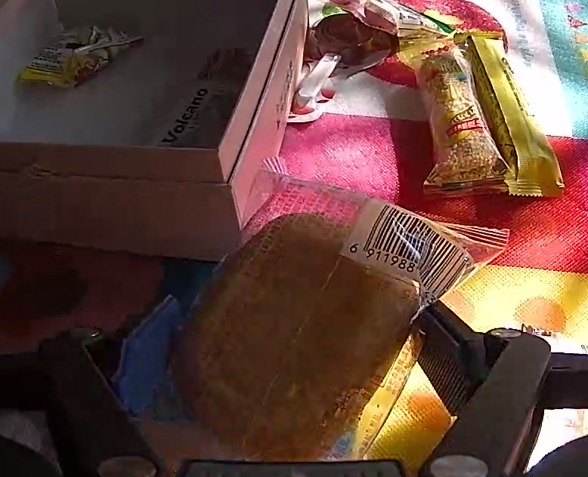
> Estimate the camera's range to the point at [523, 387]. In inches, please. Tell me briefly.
From the lens, the point at [523, 387] is about 3.1 in away.
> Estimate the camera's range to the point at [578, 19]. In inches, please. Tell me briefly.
From the lens, the point at [578, 19] is about 14.8 in away.
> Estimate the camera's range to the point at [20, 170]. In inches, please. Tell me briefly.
From the lens, the point at [20, 170] is about 9.3 in away.
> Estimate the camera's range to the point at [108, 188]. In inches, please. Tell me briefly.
From the lens, the point at [108, 188] is about 8.9 in away.
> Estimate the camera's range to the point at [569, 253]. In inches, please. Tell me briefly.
From the lens, the point at [569, 253] is about 9.7 in away.
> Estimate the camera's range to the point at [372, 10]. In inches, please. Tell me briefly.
From the lens, the point at [372, 10] is about 13.1 in away.
